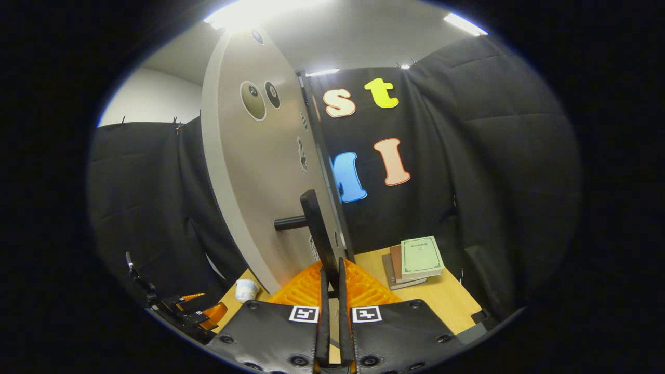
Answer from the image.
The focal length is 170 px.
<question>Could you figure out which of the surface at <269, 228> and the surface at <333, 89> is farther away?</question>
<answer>The surface at <333, 89>.</answer>
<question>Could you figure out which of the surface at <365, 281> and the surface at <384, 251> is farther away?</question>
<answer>The surface at <384, 251>.</answer>
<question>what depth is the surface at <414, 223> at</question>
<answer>94.5 centimeters.</answer>
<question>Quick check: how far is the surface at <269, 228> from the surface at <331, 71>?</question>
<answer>123.7 centimeters.</answer>
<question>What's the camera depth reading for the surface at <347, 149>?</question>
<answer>90.1 centimeters.</answer>
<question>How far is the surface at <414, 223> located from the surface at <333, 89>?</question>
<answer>109.6 centimeters.</answer>
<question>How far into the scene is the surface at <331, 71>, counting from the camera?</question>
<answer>87.3 centimeters.</answer>
